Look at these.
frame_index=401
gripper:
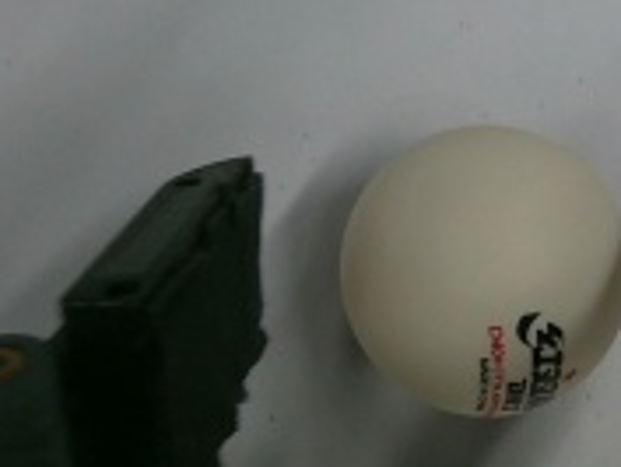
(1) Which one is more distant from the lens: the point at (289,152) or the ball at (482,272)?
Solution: The point at (289,152)
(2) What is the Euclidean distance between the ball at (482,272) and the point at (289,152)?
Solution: 4.9cm
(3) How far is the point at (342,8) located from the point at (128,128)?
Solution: 4.1cm
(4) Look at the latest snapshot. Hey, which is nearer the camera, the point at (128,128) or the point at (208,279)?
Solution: The point at (208,279)
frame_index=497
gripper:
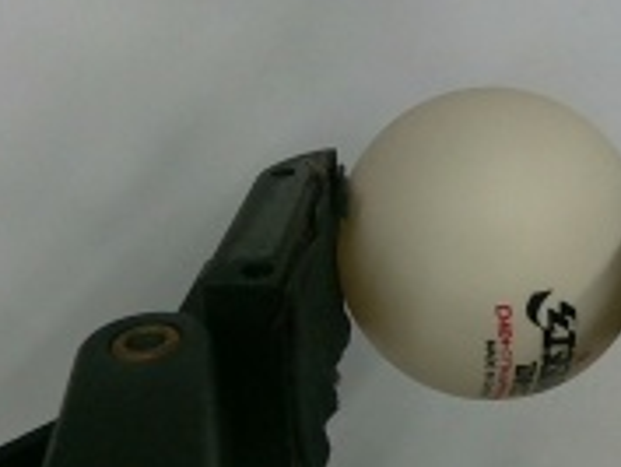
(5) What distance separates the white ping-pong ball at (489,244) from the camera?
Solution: 7.3cm
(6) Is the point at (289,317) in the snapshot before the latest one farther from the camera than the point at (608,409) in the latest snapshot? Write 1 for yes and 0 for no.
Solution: 0
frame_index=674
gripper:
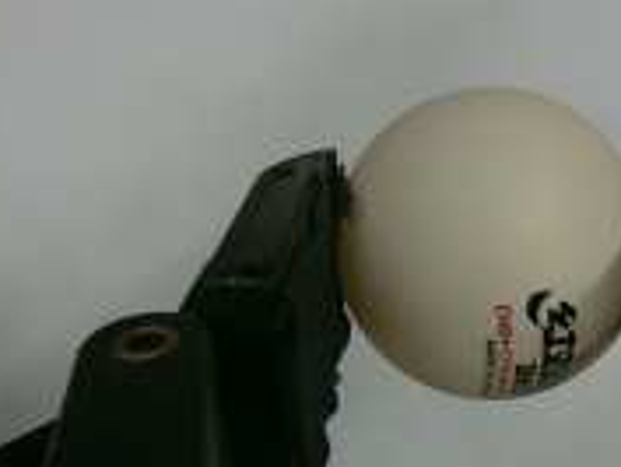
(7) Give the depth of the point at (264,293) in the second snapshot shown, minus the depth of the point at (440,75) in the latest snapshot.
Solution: -19.5cm
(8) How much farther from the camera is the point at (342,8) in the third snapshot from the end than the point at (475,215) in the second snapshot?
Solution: 5.5cm
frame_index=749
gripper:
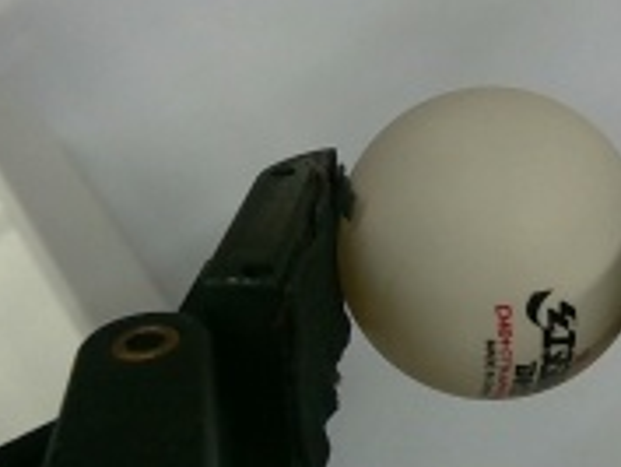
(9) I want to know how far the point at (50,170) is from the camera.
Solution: 23.5cm
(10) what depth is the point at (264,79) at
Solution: 27.3cm
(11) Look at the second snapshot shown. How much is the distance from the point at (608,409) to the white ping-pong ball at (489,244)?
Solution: 11.3cm
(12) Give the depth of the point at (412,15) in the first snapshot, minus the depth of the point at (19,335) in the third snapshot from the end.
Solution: -5.5cm
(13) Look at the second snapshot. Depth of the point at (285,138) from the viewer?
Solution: 18.4cm
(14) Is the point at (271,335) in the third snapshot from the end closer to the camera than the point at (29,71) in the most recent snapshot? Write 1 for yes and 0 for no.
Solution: 1
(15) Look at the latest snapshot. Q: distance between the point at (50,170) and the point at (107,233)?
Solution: 2.7cm
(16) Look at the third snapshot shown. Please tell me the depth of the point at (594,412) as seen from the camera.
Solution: 22.7cm
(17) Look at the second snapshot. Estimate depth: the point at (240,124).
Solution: 18.6cm
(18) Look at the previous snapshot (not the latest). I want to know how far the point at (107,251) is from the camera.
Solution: 26.2cm
